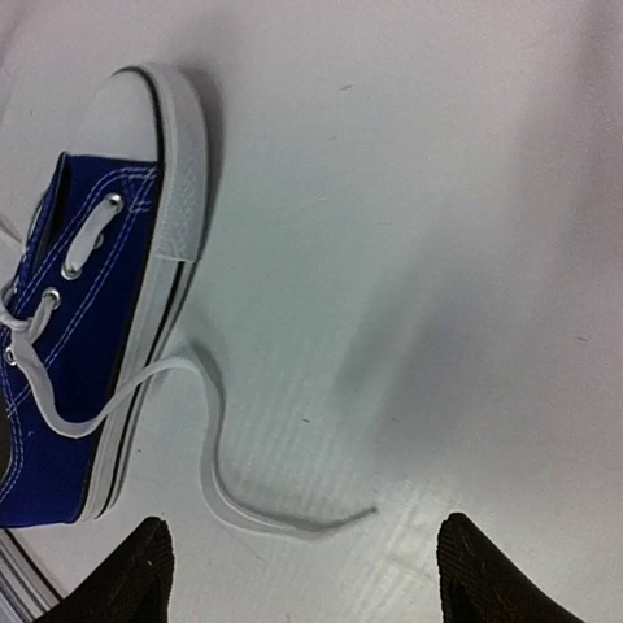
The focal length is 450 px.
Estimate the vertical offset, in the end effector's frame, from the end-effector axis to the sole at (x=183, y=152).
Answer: 6.9 cm up
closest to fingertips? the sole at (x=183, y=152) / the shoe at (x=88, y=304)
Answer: The shoe
